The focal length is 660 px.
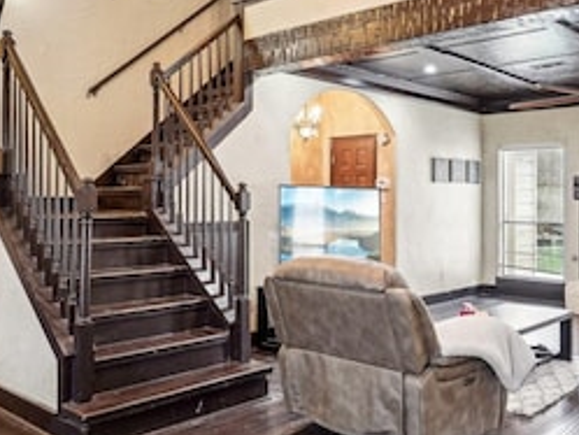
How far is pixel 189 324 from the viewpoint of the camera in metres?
4.69

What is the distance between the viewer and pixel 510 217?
29.1ft

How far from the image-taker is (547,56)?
5844 millimetres

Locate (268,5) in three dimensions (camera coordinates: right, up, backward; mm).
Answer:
(-163, 1844, -5715)

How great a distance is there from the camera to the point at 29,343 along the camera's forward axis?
415cm

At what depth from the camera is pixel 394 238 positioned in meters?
7.66

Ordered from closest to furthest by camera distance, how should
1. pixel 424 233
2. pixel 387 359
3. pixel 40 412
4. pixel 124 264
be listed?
pixel 387 359, pixel 40 412, pixel 124 264, pixel 424 233

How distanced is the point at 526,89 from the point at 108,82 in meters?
4.81

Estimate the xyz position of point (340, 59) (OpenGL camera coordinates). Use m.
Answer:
(0.42, 1.26, -5.21)

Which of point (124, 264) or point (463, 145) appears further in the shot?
point (463, 145)

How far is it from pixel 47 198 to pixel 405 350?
2.51 metres

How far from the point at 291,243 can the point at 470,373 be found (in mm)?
3299

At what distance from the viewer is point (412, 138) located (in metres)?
7.89

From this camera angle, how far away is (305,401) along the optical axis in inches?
150

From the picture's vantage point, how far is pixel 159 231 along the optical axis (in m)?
5.12

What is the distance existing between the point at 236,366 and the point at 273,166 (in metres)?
2.47

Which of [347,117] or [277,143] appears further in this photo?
[347,117]

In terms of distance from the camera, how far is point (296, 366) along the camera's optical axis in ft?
12.6

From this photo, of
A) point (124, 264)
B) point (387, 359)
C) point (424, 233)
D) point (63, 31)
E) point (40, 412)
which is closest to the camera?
point (387, 359)

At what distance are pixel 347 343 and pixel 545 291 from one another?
5.75 m

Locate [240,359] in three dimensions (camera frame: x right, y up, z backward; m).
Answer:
(-0.32, -0.98, -4.67)

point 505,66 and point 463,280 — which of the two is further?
point 463,280

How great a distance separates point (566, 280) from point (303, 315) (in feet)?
17.8
